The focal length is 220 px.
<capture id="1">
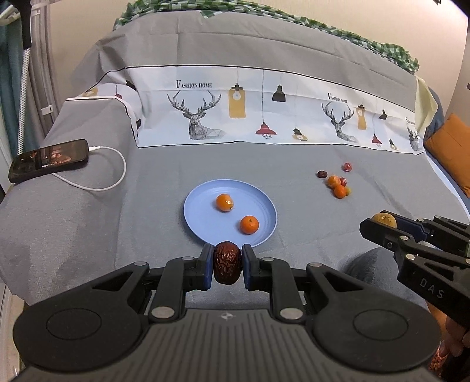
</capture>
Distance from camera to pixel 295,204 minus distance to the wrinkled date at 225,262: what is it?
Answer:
I'd say 0.390 m.
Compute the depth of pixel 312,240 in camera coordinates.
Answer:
Close to 0.443 m.
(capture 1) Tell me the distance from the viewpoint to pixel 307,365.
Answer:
0.038 m or so.
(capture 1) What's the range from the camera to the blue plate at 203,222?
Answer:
It's about 0.439 m away.
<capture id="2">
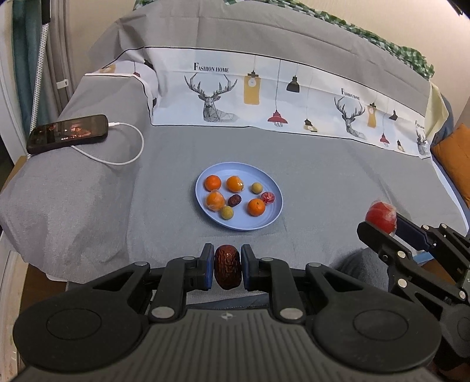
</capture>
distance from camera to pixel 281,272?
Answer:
About 0.090 m.
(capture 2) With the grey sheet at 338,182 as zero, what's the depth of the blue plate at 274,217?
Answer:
-0.148 m, approximately.
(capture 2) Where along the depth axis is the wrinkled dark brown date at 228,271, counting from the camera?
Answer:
About 0.126 m from the camera.
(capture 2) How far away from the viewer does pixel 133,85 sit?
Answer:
Roughly 0.472 m from the viewpoint.
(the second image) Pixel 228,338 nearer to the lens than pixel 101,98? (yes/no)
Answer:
yes
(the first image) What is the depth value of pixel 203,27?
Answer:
The camera is 0.583 m from pixel 203,27.
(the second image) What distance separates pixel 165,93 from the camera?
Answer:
It's about 0.654 m away.
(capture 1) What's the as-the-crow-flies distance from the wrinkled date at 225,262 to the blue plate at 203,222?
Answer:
Straight line: 0.315 m.
